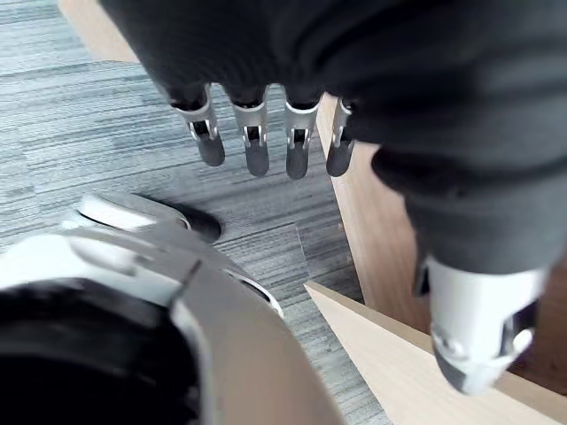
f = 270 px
how far away is the spot at (19, 182) from the camera in this shot
[metres]
0.484 m

closer to camera: the spot at (68, 52) or the spot at (148, 289)?
the spot at (148, 289)

Tell me the distance between the camera and the spot at (328, 343). [metres]
0.623 m

How far away from the viewer does the spot at (42, 125) sit? [metres]
0.499 m

Which is farther away in this picture, the spot at (44, 242) or the spot at (97, 43)?
the spot at (97, 43)

In the actual world, the spot at (328, 343) is how far from the spot at (44, 242)? [metres]
0.594 m

